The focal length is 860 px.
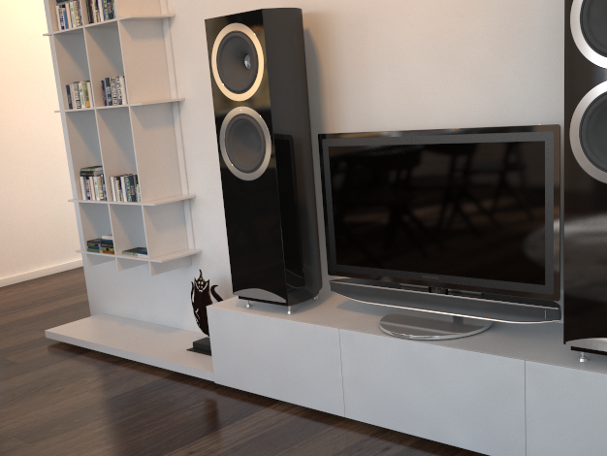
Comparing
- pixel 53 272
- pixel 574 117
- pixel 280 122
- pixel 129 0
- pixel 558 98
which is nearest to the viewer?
pixel 574 117

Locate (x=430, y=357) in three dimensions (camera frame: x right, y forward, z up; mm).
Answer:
(371, 2525, -380)

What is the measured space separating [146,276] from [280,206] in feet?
4.35

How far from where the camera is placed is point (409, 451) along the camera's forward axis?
2554mm

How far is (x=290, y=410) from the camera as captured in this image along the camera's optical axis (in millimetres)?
2946

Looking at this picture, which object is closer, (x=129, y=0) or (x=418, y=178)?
(x=418, y=178)

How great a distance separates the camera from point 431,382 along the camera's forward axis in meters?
2.54

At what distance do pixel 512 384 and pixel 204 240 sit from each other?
1684mm

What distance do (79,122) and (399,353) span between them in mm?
1983

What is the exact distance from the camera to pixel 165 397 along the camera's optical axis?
317 cm

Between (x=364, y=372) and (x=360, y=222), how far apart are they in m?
0.49

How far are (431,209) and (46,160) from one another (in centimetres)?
370

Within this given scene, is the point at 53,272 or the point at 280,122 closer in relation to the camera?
the point at 280,122

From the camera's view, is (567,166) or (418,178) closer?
(567,166)

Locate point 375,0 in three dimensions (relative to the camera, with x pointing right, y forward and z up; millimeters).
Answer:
(227, 2873, 722)

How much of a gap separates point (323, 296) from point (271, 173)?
0.56 meters

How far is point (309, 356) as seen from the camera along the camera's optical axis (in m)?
2.85

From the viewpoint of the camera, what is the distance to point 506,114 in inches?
104

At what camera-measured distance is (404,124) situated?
9.44 ft

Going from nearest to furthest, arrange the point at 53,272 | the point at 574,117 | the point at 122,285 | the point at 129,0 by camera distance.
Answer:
the point at 574,117 < the point at 129,0 < the point at 122,285 < the point at 53,272

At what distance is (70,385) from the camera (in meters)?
3.39

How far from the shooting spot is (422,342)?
253 centimetres

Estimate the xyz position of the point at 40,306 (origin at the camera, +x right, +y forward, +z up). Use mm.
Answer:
(-1510, 4811, -442)
